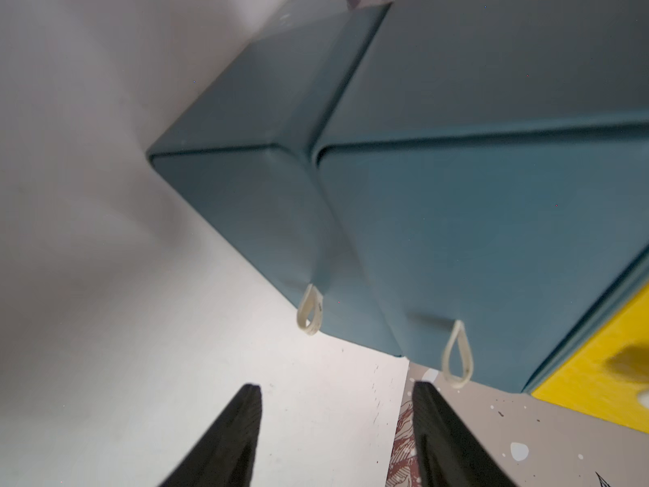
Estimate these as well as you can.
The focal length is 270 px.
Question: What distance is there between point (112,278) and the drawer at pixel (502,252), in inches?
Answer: About 5.2 inches apart.

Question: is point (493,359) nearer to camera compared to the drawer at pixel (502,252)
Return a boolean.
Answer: False

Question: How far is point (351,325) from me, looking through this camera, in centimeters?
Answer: Its depth is about 18.3 centimeters.

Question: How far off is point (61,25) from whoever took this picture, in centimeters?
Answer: The camera is 8.7 centimeters from point (61,25).

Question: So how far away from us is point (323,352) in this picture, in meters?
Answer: That's 0.260 meters.

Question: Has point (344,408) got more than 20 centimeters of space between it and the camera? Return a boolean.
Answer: True

